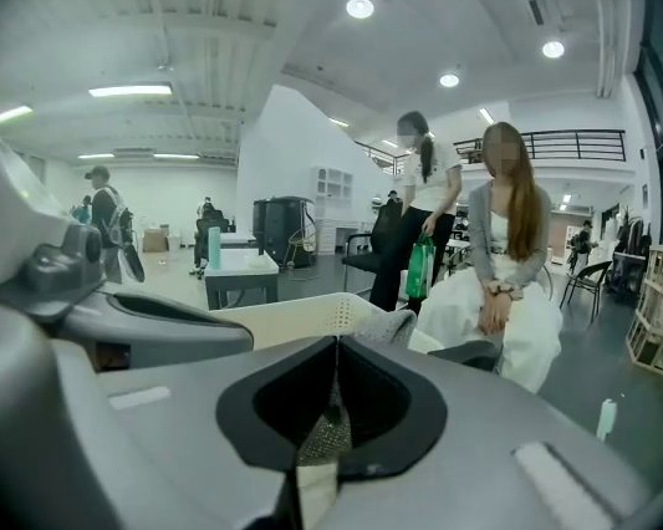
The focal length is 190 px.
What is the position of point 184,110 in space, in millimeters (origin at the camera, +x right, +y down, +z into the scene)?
(-2409, -2393, 1969)

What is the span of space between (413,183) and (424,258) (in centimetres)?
54.4

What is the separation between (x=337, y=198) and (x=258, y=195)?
1772 millimetres

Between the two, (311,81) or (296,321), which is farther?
(311,81)

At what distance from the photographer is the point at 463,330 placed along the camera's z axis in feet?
1.854

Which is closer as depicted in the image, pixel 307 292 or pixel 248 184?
pixel 307 292

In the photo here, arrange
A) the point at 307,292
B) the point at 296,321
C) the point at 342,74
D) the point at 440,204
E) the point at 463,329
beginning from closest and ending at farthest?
the point at 296,321, the point at 463,329, the point at 440,204, the point at 307,292, the point at 342,74

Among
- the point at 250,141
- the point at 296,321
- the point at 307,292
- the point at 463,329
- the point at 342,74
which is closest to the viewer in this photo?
the point at 296,321

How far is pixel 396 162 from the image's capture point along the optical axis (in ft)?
19.904

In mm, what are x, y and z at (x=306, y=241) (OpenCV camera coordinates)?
(-368, -337, 2738)

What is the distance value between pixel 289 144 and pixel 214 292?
3348mm

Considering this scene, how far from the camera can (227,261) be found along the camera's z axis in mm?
1090

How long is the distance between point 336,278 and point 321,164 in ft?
8.515

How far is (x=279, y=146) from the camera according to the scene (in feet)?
10.011

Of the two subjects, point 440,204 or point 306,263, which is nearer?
point 440,204

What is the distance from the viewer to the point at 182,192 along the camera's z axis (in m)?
4.025

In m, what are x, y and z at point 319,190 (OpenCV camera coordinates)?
(-0.269, -1.547, 3.734)

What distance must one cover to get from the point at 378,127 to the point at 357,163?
8.252 ft

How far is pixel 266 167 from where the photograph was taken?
300.3cm

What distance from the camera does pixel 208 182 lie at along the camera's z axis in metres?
4.318

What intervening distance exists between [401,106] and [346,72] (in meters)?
2.045

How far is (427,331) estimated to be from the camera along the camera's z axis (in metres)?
0.606

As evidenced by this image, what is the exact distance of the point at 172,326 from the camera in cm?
7.6
